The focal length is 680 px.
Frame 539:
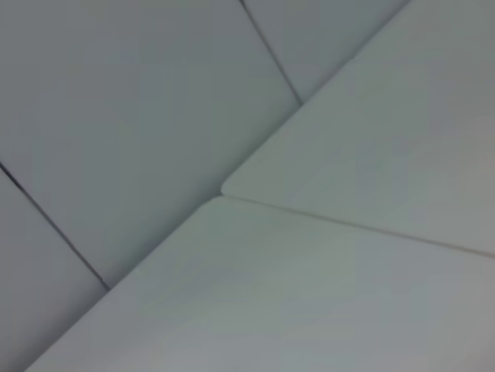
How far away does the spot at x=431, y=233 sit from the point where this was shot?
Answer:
62.7 cm
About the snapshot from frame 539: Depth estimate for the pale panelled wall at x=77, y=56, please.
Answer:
83.2 cm
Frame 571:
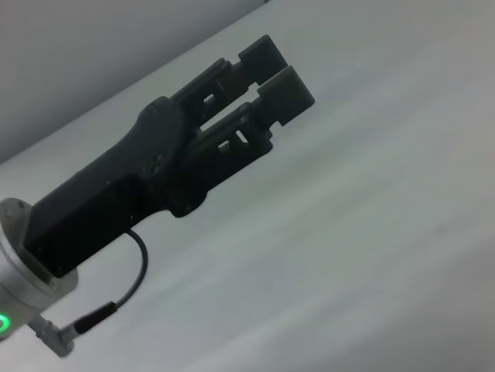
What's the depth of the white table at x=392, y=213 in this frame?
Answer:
42.6 cm
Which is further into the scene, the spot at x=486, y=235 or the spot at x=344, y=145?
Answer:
the spot at x=344, y=145
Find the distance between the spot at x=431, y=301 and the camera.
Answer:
37.4 cm
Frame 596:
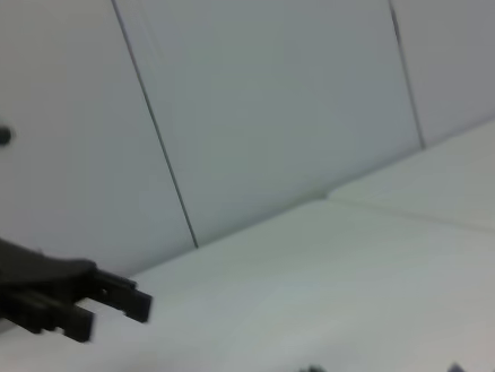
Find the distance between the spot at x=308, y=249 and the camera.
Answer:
79.8 cm
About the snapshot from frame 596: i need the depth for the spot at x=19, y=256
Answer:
48.4 cm
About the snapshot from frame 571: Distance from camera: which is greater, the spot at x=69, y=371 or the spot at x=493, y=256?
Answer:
the spot at x=69, y=371
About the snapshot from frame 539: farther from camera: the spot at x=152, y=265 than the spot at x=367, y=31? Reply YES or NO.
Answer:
NO
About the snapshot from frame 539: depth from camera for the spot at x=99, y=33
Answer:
84.4 cm
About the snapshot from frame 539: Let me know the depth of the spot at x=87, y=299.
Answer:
88.8 cm
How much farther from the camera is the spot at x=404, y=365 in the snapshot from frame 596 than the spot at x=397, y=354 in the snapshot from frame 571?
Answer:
13.8 cm
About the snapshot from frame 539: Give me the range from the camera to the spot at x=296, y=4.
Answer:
99.6 cm
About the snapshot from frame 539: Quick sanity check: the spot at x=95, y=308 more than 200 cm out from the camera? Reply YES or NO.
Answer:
NO
